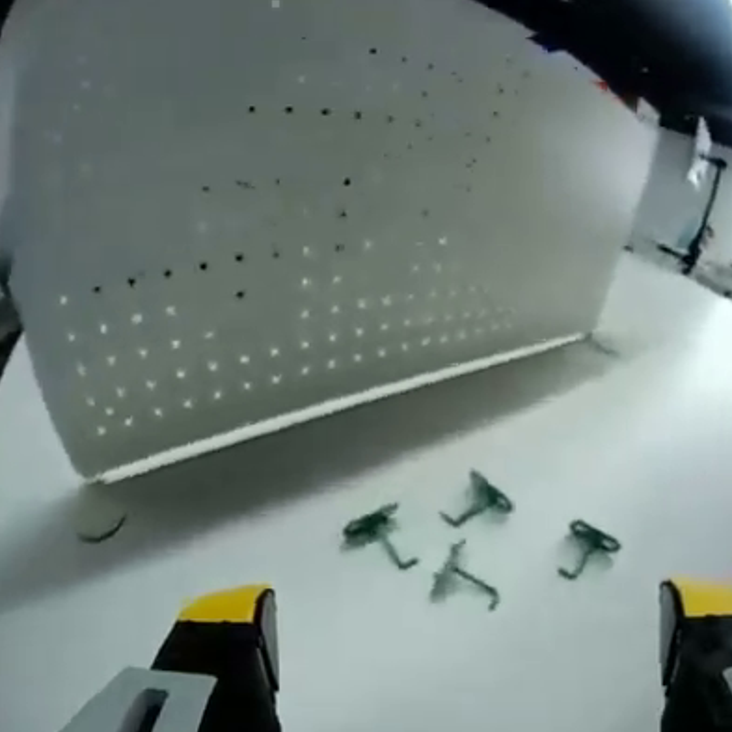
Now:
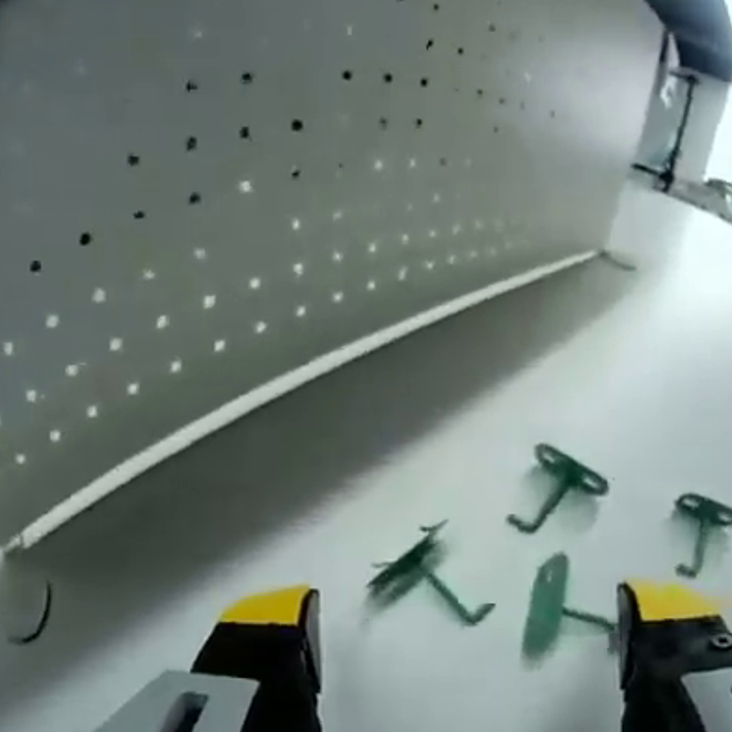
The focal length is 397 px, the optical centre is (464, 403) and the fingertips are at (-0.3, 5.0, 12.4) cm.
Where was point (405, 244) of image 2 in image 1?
[407, 326]
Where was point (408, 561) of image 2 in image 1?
[371, 522]
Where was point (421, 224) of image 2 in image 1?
[421, 311]
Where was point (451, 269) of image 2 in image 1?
[443, 345]
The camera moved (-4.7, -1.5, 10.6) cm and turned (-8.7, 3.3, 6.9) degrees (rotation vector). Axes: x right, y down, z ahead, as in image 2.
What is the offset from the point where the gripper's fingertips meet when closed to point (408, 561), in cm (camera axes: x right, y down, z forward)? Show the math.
In image 1: (371, 522)
Lens distortion: small
With the camera's turn undone = (371, 522) rotated by (8.7, -3.3, -6.9) degrees = (361, 471)
Parallax in y = 471 − 561 = -90 px
Pixels from centre = 471 − 403 = 68 px
Depth = (focal length × move down − pixels from centre × move ahead) ÷ parallax = (397 × (-1.5) − 68 × 10.6) ÷ (-90) = (-595.5 − 720.8) ÷ (-90) = -1316.3 ÷ (-90) = 14.6 cm
Right of the camera ≈ -2.2 cm
Down from the camera ≈ 6.2 cm
From the fingertips = (right, down, depth) − fingertips = (-2.2, 6.2, 14.6) − (-0.3, 5.0, 12.4) = (-1.9, 1.2, 2.2) cm
Between the fingers? no
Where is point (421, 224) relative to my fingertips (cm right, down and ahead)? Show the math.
In image 1: (421, 311)
Lens distortion: small
With the camera's turn undone = (421, 311) rotated by (8.7, -3.3, -6.9) degrees = (380, 251)
Parallax in x = 380 − 421 = -41 px
Pixels from centre = 380 − 464 = -84 px
Depth = (focal length × move right − pixels from centre × move ahead) ÷ parallax = (397 × (-4.7) − (-84) × 10.6) ÷ (-41) = (-1865.9 − (-890.4)) ÷ (-41) = -975.5 ÷ (-41) = 23.8 cm
Right of the camera ≈ -2.8 cm
Down from the camera ≈ -11.7 cm
From the fingertips = (right, down, depth) − fingertips = (-2.8, -11.7, 23.8) − (-0.3, 5.0, 12.4) = (-2.5, -16.7, 11.4) cm
Between the fingers? no
